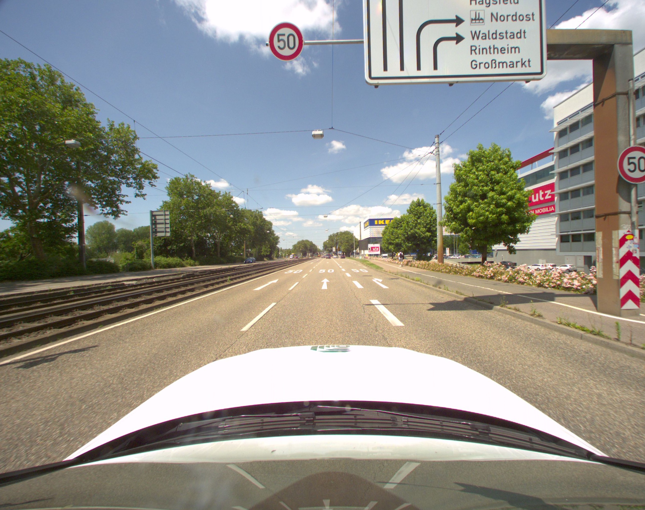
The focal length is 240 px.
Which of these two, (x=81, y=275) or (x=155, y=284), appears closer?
(x=155, y=284)

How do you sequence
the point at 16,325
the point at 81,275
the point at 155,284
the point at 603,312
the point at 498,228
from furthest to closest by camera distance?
the point at 81,275, the point at 155,284, the point at 498,228, the point at 16,325, the point at 603,312

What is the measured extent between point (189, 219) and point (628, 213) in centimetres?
6540

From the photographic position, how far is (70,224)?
67.5ft

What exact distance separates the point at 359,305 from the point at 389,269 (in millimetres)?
15970

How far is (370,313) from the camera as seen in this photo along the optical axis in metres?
6.52

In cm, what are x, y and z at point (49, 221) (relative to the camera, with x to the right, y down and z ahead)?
(-2268, -256, 1975)

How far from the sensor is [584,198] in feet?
119

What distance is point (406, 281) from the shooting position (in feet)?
45.7

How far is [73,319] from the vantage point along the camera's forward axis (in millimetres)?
7067

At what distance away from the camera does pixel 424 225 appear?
1004 inches

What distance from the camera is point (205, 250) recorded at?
50.2 meters

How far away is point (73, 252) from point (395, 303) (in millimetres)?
36446

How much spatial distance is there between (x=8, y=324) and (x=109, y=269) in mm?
23795

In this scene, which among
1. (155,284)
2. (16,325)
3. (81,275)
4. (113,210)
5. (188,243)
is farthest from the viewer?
(188,243)

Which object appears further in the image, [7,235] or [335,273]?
[7,235]

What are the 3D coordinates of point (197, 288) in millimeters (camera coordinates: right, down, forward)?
(-6345, 1707, 11792)

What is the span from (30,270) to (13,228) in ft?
41.0

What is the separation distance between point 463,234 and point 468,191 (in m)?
2.43

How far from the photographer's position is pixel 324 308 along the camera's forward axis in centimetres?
712

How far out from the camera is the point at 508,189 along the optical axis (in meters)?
12.1

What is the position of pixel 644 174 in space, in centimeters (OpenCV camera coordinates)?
(633, -155, 481)

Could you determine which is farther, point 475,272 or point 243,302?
point 475,272
